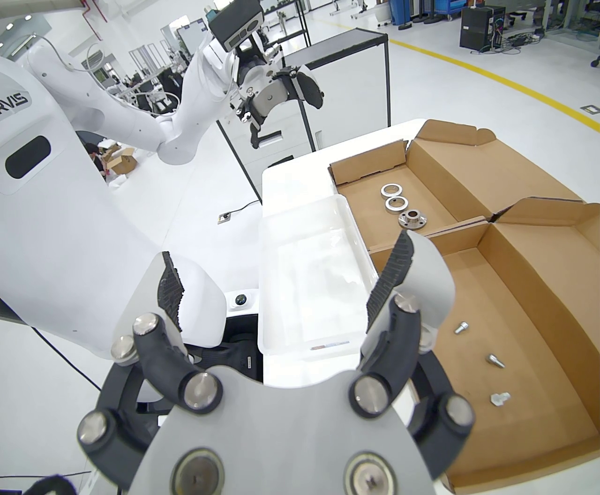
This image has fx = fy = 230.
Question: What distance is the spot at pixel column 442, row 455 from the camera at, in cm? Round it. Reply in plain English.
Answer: Along the camera's viewing axis, the spot at pixel column 442, row 455 is 5 centimetres out.

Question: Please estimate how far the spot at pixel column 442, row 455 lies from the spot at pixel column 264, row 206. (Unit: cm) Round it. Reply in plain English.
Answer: The segment joining the spot at pixel column 442, row 455 and the spot at pixel column 264, row 206 has a length of 72 centimetres.

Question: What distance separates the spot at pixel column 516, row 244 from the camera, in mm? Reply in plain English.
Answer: In camera coordinates, the spot at pixel column 516, row 244 has a depth of 326 millimetres.

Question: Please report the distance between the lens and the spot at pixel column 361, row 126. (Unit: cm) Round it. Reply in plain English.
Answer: Looking through the camera, the spot at pixel column 361, row 126 is about 102 centimetres away.

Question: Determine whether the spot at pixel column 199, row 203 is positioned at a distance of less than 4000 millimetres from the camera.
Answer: yes

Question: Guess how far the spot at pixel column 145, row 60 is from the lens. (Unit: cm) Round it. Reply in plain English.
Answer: The distance between the lens and the spot at pixel column 145, row 60 is 417 centimetres.

